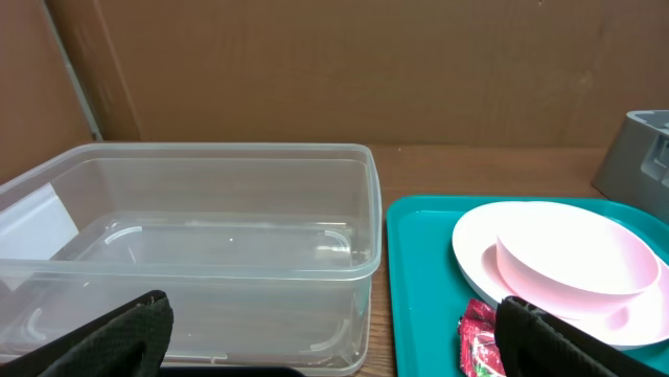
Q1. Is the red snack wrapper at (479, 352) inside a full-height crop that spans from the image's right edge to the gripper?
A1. Yes

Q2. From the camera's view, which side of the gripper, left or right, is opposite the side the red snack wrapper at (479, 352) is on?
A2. Left

